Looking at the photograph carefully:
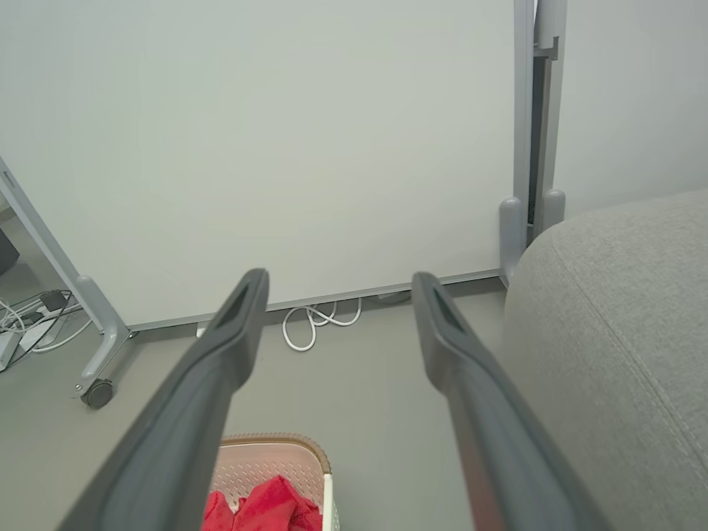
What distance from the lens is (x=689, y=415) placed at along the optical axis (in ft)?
0.697

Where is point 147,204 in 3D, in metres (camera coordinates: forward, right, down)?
(0.705, -0.413, -0.122)

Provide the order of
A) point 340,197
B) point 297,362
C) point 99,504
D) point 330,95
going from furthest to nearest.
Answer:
point 297,362
point 340,197
point 330,95
point 99,504

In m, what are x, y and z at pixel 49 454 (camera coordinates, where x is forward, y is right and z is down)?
(0.704, -0.630, 0.392)

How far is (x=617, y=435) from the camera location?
246 millimetres

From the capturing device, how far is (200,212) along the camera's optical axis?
28.05 inches

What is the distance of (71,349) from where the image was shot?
0.990m

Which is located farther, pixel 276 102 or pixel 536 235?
pixel 536 235

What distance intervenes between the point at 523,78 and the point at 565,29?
83mm

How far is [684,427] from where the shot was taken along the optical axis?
211mm

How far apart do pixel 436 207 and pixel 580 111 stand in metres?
0.282

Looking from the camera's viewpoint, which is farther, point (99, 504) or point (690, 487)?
point (690, 487)

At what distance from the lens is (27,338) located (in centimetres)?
106.4

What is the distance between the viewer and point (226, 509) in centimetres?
43.8

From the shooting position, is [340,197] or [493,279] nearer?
[340,197]

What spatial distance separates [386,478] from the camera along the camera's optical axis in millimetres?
546

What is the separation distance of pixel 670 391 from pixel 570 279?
13.7 cm

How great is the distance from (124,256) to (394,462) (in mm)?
692

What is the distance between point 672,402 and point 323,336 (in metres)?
0.668

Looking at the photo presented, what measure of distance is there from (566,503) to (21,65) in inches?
34.19

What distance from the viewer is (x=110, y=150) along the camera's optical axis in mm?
645

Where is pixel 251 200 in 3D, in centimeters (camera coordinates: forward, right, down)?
(69.6, -20.1, -12.7)

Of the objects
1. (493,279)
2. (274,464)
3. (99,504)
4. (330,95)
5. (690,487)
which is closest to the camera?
(99,504)
